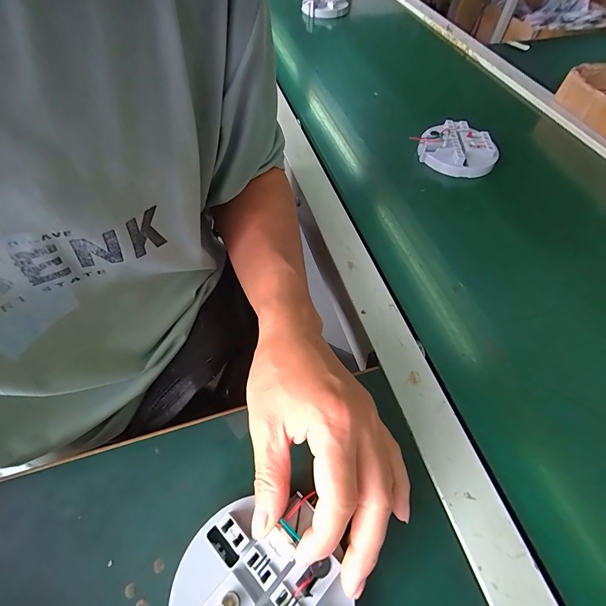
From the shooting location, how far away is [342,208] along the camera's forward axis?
1.262ft

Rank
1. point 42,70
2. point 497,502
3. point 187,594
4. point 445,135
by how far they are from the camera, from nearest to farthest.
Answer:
point 42,70 → point 187,594 → point 497,502 → point 445,135

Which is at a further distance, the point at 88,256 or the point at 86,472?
the point at 86,472

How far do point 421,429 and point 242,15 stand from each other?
0.973ft

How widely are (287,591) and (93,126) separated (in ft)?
0.871

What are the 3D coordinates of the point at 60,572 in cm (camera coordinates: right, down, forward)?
(-15.2, 16.8, 20.4)

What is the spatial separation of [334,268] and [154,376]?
200mm

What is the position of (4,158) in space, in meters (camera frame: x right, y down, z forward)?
(-0.126, -0.061, 0.137)

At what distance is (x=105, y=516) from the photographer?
21.9 centimetres

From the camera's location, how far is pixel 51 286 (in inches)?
8.16

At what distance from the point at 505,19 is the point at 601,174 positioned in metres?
1.305

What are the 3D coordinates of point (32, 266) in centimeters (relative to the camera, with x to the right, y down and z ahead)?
(-15.1, -2.1, 18.2)

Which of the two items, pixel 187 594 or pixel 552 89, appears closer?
pixel 187 594

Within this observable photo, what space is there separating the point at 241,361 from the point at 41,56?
0.254 meters

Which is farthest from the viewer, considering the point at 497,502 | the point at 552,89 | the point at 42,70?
the point at 552,89

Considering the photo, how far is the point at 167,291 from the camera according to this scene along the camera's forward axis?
288 millimetres

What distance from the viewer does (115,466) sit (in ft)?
0.769

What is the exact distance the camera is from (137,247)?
8.60 inches

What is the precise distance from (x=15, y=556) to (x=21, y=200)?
0.222m

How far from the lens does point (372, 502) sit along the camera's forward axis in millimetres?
185

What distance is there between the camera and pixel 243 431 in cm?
24.9

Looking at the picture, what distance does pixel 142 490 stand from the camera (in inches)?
8.97

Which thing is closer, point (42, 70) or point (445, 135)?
point (42, 70)
